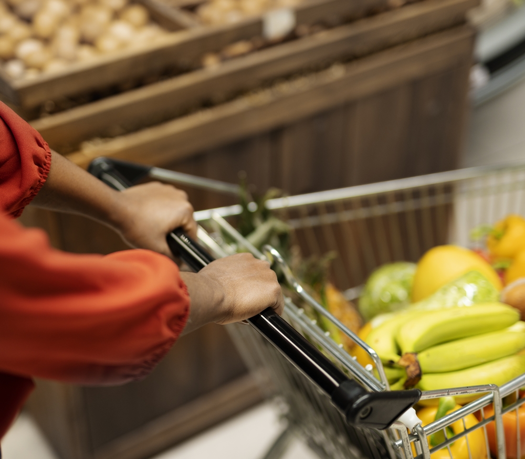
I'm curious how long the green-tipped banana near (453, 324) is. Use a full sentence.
From one end to the other, the green-tipped banana near (453, 324) is roughly 17.0 cm.
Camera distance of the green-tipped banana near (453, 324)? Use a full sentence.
The green-tipped banana near (453, 324) appears at a camera distance of 95.6 cm.
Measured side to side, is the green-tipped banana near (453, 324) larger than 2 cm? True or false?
True.
